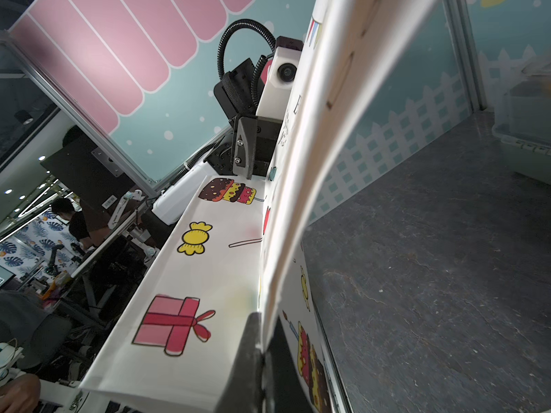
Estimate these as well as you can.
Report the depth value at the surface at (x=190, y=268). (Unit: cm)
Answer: The surface at (x=190, y=268) sits about 14.1 centimetres away.
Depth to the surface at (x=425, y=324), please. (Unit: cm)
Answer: The depth is 45.2 centimetres.
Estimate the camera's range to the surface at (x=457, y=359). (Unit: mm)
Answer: It's roughly 396 millimetres from the lens.
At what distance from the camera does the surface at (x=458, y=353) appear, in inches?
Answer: Estimated at 15.7 inches.
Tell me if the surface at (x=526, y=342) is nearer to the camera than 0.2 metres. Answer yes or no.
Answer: no
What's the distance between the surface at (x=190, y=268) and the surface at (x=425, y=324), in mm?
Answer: 482 millimetres
